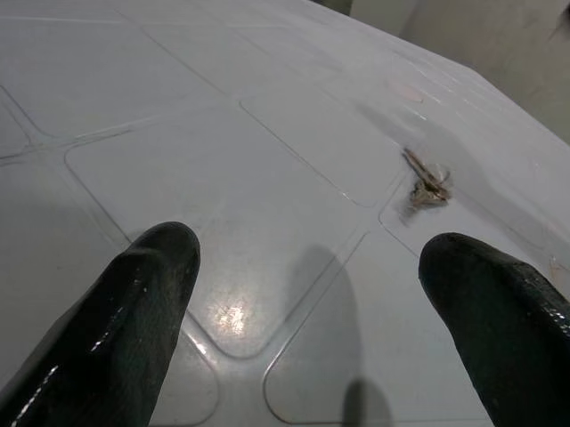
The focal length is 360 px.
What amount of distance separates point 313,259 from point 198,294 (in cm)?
5.0

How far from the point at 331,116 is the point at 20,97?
0.623ft

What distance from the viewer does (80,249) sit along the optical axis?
106 millimetres

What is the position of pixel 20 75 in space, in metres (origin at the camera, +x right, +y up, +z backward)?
(-0.121, 0.062, -0.160)

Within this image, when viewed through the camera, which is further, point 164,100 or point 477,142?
point 477,142

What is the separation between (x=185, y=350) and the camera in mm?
96

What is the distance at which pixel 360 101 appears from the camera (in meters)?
0.324

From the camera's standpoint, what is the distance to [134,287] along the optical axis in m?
0.066

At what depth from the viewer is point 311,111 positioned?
0.261 meters

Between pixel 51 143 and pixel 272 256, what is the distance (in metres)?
0.094

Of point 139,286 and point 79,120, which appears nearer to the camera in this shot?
point 139,286

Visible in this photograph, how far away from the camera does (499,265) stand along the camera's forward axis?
73mm

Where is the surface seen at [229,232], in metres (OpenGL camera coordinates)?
(-0.023, -0.008, -0.136)

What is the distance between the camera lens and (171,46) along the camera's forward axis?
0.843 ft

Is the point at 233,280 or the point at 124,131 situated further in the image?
the point at 124,131

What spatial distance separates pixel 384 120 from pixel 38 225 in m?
0.267

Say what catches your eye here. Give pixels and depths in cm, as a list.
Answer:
- keys (428, 182): 24.4 cm

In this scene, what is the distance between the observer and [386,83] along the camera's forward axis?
0.413m
